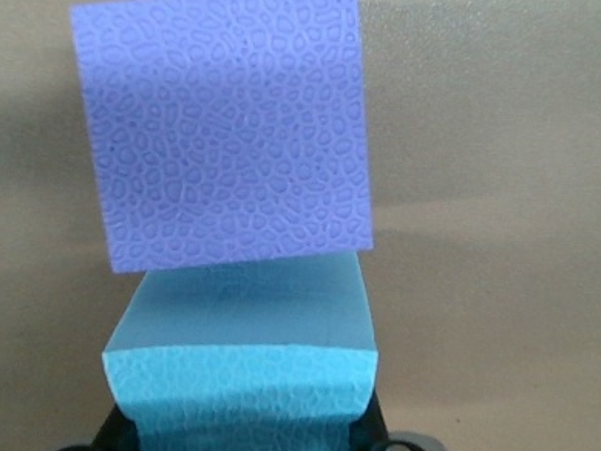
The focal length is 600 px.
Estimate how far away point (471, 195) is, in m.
0.19
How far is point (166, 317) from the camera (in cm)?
13.6
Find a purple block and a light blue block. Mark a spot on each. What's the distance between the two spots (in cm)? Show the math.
Purple block: pixel (223, 96), depth ~ 11.8 cm
Light blue block: pixel (241, 365), depth ~ 12.8 cm
Difference in the image plane ~ 5.6 cm
Depth difference = 12.8 - 11.8 = 1.0 cm
Distance = sqrt(difference in the image plane**2 + depth difference**2) = sqrt(5.6**2 + 1.0**2) = 5.7 cm
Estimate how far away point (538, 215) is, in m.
0.19
